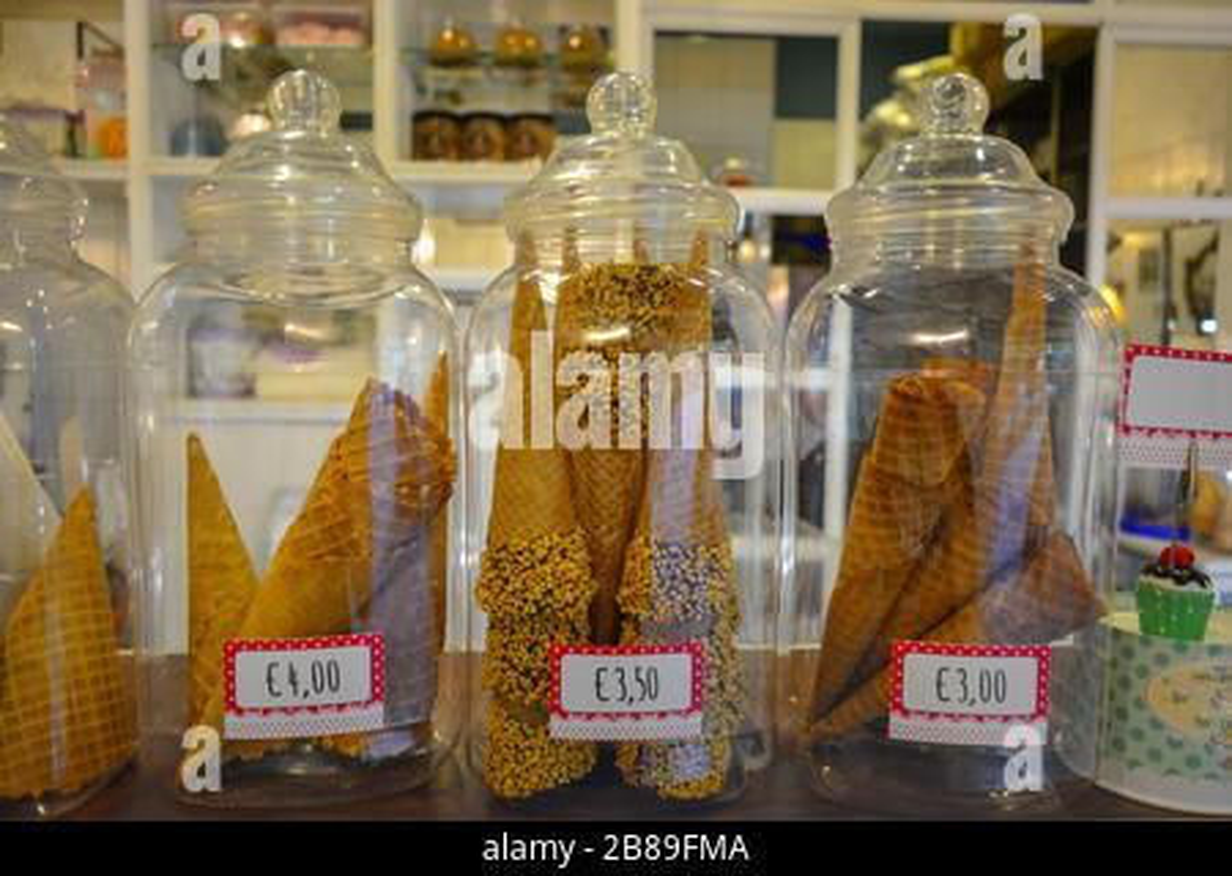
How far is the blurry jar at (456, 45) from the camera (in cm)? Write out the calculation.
Edges: (427, 50), (478, 49)
Actual size ≈ 10.7 cm
Size in pixels = sqrt((478 - 427)^2 + (50 - 49)^2) = 51 px
Focal length ≈ 1070 px
Distance = focal length * actual size / size in pixels = 1070 * 10.7 / 51 = 224.5 cm
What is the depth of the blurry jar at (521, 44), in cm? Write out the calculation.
Edges: (493, 47), (542, 47)
Actual size ≈ 10.4 cm
Size in pixels = 542 - 493 = 49 px
Distance = focal length * actual size / size in pixels = 1070 * 10.4 / 49 = 227.1 cm
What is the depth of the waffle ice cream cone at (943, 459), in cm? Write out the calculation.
Edges: (1023, 262), (1020, 647)
Actual size ≈ 22.0 cm
Size in pixels = sqrt((1023 - 1020)^2 + (647 - 262)^2) = 385 px
Distance = focal length * actual size / size in pixels = 1070 * 22.0 / 385 = 61.1 cm
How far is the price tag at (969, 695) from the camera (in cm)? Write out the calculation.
Edges: (890, 691), (1051, 696)
Actual size ≈ 8.8 cm
Size in pixels = sqrt((1051 - 890)^2 + (696 - 691)^2) = 161 px
Distance = focal length * actual size / size in pixels = 1070 * 8.8 / 161 = 58.5 cm
